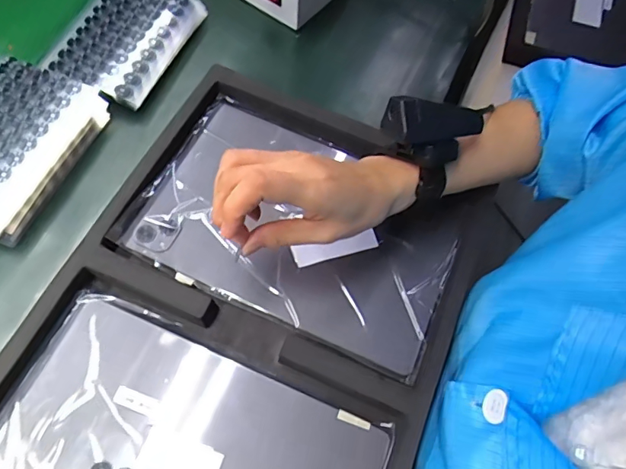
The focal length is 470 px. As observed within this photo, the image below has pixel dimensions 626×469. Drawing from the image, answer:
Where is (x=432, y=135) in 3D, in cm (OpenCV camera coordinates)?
(8.5, -7.0, 33.2)

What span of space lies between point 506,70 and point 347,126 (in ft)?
1.390

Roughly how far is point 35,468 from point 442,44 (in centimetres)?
56.5

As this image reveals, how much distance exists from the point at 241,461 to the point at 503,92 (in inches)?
26.25

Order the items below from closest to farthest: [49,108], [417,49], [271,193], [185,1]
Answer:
[271,193] < [49,108] < [185,1] < [417,49]

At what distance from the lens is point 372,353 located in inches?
14.28

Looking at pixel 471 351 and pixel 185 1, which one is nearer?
pixel 471 351

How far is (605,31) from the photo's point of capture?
749 mm

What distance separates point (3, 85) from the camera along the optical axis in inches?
16.25

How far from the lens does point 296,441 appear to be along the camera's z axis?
33.4 centimetres

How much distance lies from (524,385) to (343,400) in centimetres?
13.3

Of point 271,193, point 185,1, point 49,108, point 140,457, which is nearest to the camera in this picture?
point 271,193

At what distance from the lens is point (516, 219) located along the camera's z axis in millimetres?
740

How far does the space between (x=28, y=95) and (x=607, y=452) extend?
1.581 feet

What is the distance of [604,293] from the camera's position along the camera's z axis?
10.06 inches

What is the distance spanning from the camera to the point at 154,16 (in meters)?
0.484

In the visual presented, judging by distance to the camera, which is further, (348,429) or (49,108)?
(49,108)

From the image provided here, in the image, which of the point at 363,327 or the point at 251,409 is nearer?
the point at 251,409

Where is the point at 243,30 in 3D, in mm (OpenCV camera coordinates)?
(-80, -233, 539)

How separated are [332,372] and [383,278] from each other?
9.3cm

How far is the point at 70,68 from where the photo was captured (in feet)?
1.454

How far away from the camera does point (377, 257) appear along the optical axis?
15.65 inches

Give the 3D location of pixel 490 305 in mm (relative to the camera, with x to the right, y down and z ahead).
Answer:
(126, 51, 336)
